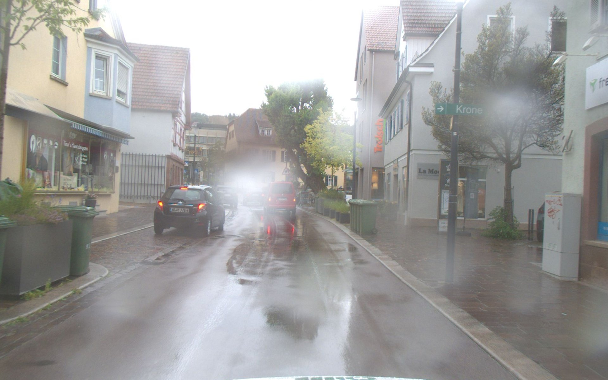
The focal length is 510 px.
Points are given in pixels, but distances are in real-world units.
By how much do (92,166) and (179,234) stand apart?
7.67 meters

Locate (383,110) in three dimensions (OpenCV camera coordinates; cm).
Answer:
(458, -445, 3126)

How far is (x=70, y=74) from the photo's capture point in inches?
679

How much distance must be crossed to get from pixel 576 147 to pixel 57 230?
29.1 feet

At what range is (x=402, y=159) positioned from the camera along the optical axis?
2516 centimetres

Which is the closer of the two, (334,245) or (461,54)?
(461,54)

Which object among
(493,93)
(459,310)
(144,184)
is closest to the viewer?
(459,310)

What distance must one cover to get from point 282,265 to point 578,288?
5317 mm

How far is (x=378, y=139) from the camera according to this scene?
3836 centimetres

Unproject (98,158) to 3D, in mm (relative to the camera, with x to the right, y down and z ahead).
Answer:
(-9262, -1201, 22483)

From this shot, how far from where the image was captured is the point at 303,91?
3989cm

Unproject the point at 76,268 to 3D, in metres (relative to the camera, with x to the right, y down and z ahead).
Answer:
(-3.72, 1.24, 8.16)

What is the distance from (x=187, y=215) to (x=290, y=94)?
921 inches

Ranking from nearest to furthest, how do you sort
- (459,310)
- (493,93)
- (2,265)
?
(2,265) → (459,310) → (493,93)

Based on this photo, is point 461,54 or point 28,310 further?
point 461,54

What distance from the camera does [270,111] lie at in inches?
1531

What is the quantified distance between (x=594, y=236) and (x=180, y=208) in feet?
35.9

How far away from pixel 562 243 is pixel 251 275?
18.3 ft

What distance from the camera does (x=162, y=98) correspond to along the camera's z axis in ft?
111

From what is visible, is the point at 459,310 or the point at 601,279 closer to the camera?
the point at 459,310

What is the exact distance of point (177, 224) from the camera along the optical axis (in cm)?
1530

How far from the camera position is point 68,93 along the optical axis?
56.2 feet

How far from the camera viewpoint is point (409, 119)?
75.6ft
